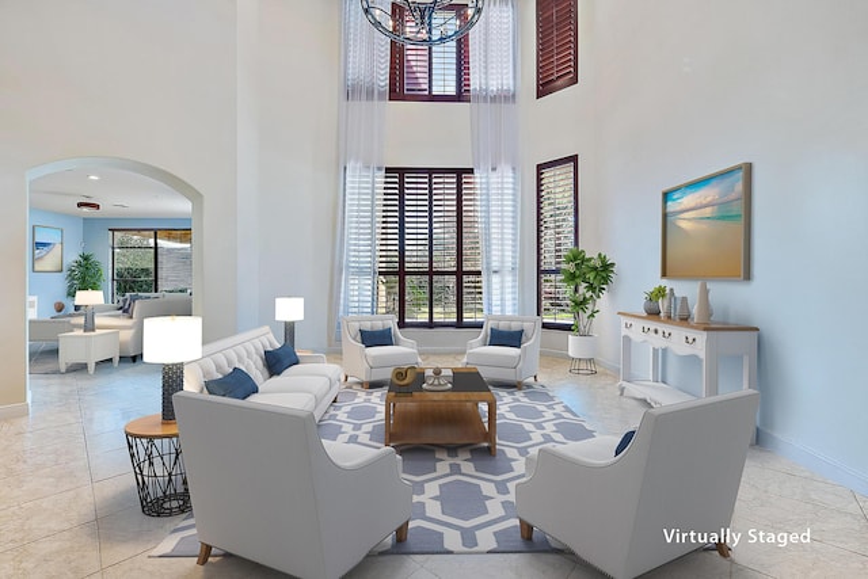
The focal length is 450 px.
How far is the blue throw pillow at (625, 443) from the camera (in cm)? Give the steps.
Opposite edges: (633, 429), (615, 457)
True size: about 14.8 cm
Size in the image = sqrt((633 - 615)^2 + (457 - 429)^2) = 33 px
Depth = focal length * true size / size in the image = 450 * 14.8 / 33 = 201.8 cm
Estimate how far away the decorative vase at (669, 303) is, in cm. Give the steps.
Opposite edges: (669, 287), (668, 319)
True size: about 32.8 cm
Size in the image = sqrt((669 - 668)^2 + (319 - 287)^2) = 32 px
Depth = focal length * true size / size in the image = 450 * 32.8 / 32 = 461.2 cm
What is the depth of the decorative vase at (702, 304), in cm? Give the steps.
Opposite edges: (703, 280), (701, 324)
True size: about 38.2 cm
Size in the image = sqrt((703 - 701)^2 + (324 - 280)^2) = 44 px
Depth = focal length * true size / size in the image = 450 * 38.2 / 44 = 390.7 cm
